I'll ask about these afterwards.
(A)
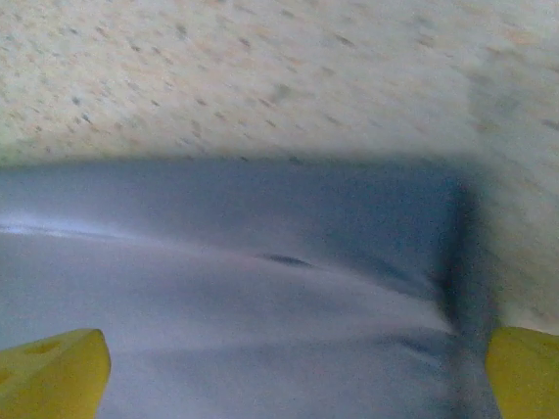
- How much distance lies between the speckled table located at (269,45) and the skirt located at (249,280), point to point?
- 3.3 inches
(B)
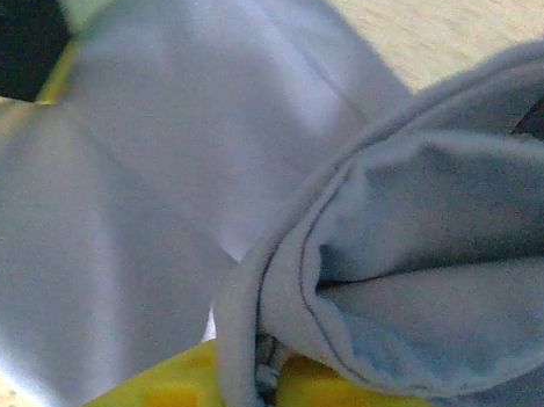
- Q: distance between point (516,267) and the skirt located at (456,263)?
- 0.5 inches
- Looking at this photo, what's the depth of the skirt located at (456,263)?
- 3.9 inches
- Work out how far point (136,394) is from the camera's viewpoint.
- 2.7 inches
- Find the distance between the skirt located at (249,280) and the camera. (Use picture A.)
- 5.8 inches
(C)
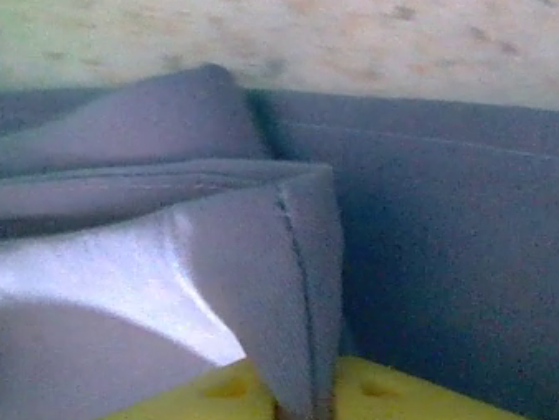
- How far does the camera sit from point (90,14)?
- 6.3 inches
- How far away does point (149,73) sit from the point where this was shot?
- 5.9 inches
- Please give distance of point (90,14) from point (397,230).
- 3.8 inches
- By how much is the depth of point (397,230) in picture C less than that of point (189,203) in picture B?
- 4.5 inches
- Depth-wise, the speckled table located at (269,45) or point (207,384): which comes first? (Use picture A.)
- the speckled table located at (269,45)
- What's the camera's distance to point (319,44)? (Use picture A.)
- 4.4 inches
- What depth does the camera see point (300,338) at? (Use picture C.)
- 3.4 inches
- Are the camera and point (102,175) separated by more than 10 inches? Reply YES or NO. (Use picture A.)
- NO
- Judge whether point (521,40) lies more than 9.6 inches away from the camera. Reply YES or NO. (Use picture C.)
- NO
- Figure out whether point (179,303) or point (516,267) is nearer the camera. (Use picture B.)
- point (516,267)
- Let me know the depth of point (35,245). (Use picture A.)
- 8.8 inches
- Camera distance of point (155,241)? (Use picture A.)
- 6.7 inches
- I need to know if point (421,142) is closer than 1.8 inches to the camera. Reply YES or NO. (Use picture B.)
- NO
